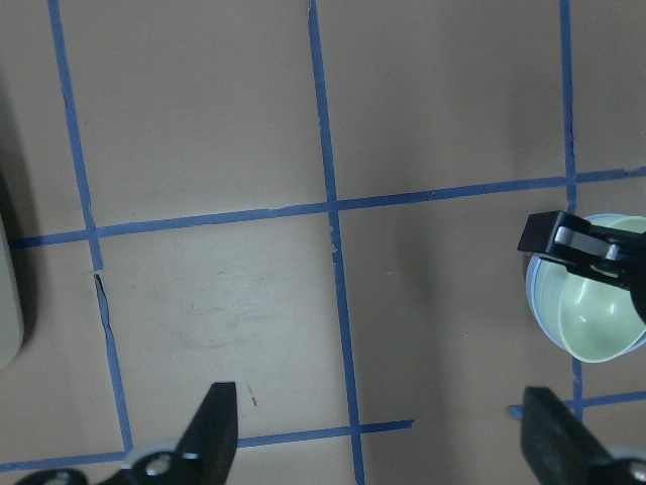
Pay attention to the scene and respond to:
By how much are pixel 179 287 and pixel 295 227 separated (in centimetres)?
13.2

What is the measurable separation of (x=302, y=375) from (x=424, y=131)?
0.28m

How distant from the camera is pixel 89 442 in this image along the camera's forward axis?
0.50 m

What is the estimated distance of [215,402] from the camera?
13.3 cm

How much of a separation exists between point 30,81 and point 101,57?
0.235ft

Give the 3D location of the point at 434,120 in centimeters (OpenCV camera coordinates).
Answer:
(10.6, -12.0, 45.5)

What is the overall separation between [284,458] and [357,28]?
17.46 inches

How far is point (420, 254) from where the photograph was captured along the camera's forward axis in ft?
1.55

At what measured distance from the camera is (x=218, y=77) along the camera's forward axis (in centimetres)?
44.5

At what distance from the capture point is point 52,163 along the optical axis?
1.488ft

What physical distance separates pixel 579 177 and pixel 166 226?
414mm

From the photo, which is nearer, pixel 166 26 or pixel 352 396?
pixel 166 26

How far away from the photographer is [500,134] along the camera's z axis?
45.8 centimetres

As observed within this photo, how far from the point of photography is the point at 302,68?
44.6 cm

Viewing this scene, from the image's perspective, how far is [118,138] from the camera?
0.45 metres

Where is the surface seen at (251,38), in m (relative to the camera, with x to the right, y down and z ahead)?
(-0.069, -0.194, 0.441)

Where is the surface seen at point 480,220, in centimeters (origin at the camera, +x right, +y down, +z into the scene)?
(15.6, -2.4, 47.0)

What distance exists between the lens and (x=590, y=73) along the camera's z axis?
0.45 meters

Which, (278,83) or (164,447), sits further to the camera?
(164,447)

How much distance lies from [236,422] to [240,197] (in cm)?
33.3

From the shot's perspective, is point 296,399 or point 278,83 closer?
point 278,83
